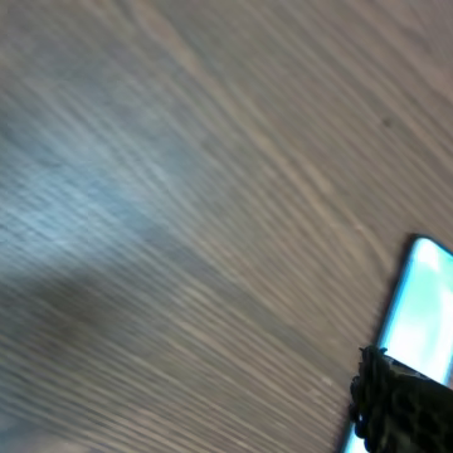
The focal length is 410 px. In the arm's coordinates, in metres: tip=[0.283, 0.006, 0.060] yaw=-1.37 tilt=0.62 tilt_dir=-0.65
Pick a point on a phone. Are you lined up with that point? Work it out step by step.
Phone: at (436, 287)
Where the gripper would land if it went straight down: (80, 304)
Error right in the image: about 0.223 m
Error up in the image: about -0.013 m, ignoring height (the point only appears above the landing spot because of the viewpoint)
Image right, in the arm's axes = (cos(yaw), sin(yaw)) = (cos(-1.37), sin(-1.37)) = (0.199, -0.980)
Image up, in the arm's axes = (-sin(yaw), cos(yaw)) = (0.980, 0.199)
Move = error right * image right + error up * image up = 0.223 * (0.199, -0.980) + (-0.013) * (0.980, 0.199) = (0.032, -0.221) m
Goal = tip + move = (0.283, 0.006) + (0.032, -0.221) = (0.315, -0.215) m
Length of the move = sqrt(0.032^2 + (-0.221)^2) = 0.223 m
Lined up (within 0.02 m)? 0.223 >= 0.02, so no
